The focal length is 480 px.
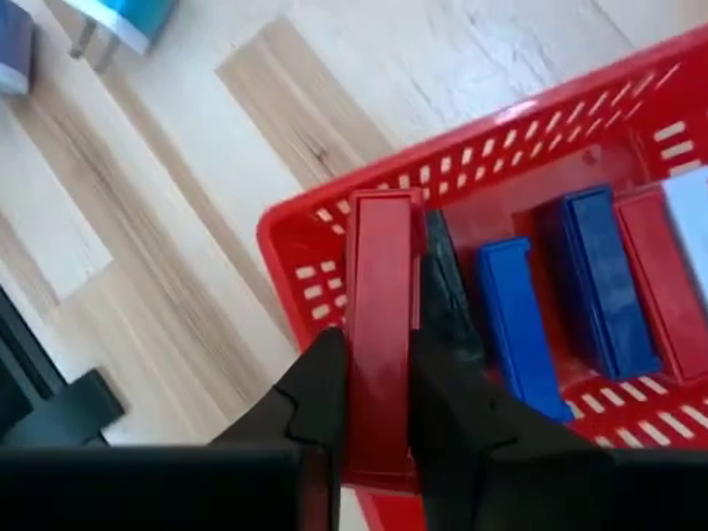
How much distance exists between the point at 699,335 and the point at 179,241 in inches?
7.64

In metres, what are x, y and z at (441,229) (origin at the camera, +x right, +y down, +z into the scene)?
(0.031, -0.013, 0.171)

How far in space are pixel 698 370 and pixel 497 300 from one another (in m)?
0.06

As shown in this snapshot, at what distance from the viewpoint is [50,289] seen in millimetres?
213

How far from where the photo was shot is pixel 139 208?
20.8 cm

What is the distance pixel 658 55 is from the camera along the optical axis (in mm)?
133

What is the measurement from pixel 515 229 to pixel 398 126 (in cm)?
6.2

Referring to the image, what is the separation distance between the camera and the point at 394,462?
8.7 cm

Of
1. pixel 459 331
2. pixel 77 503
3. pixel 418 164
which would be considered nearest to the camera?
pixel 77 503

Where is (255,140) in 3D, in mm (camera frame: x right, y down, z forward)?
(-42, -53, 202)

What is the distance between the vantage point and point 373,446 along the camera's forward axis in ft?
0.29

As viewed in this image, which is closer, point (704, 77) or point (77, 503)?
point (77, 503)

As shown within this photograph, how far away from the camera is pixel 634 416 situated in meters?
0.16

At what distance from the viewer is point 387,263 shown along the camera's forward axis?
9.8cm

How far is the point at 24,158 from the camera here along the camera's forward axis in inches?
8.38

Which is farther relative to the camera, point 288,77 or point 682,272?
point 288,77

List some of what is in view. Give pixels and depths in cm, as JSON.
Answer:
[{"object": "basket", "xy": [298, 235], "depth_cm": 15.5}, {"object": "red bar", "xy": [382, 280], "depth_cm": 9.7}]

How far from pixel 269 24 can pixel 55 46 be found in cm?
10.0
